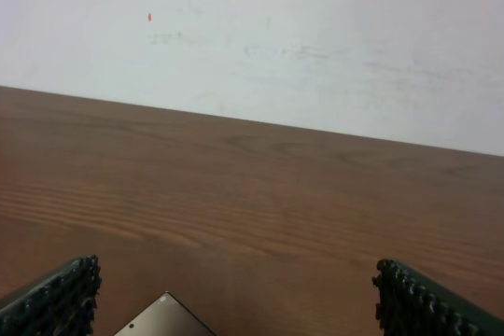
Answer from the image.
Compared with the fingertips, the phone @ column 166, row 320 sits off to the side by sixty-four millimetres to the left.
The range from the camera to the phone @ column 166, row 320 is two hundred forty-seven millimetres.
